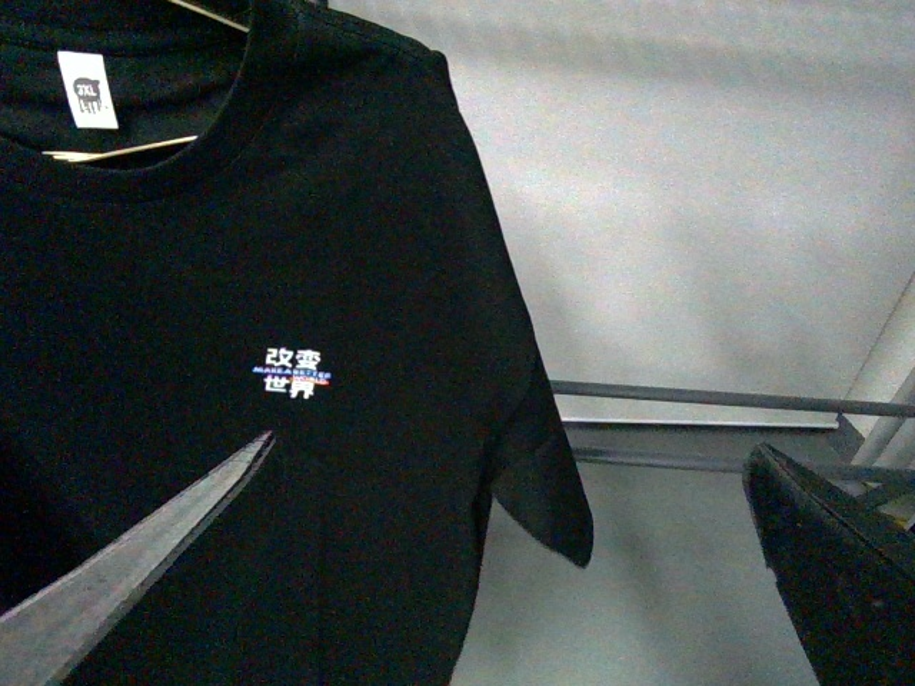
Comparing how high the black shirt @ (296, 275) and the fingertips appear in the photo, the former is higher.
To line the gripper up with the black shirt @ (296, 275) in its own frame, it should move 95 mm to the left and 49 mm down.
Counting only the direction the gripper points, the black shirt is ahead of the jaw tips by 203 mm.
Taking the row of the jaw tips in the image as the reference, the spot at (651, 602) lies below it.
